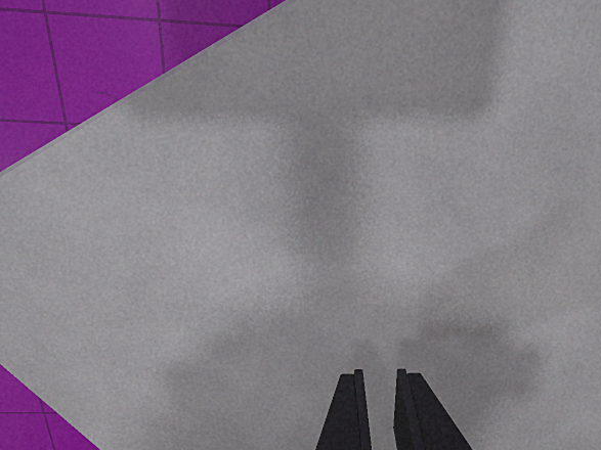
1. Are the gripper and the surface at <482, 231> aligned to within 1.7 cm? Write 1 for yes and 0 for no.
0
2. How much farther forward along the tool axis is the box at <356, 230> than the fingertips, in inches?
About 0.6 in.
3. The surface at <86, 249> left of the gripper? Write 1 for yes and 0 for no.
1
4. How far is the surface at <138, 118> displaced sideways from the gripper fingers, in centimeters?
Left 4.5 cm.
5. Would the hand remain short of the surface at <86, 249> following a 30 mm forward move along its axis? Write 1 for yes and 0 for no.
0
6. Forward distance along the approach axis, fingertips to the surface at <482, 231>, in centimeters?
About 1.7 cm.
